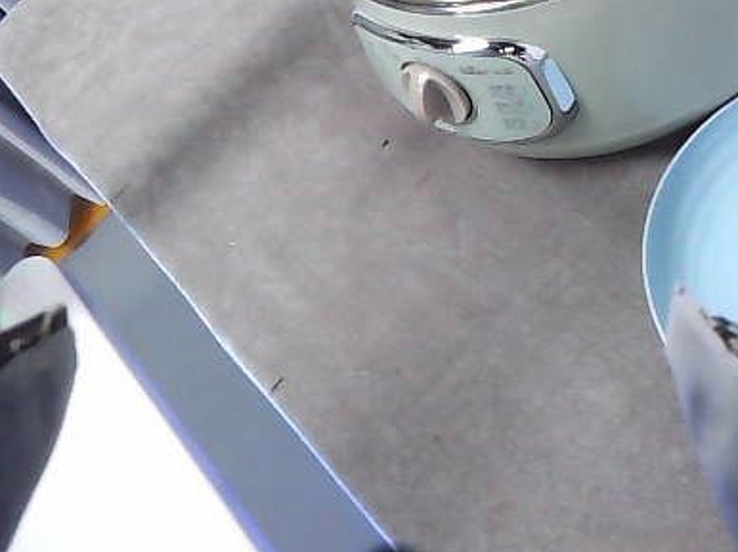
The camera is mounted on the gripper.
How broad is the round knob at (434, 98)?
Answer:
38 mm
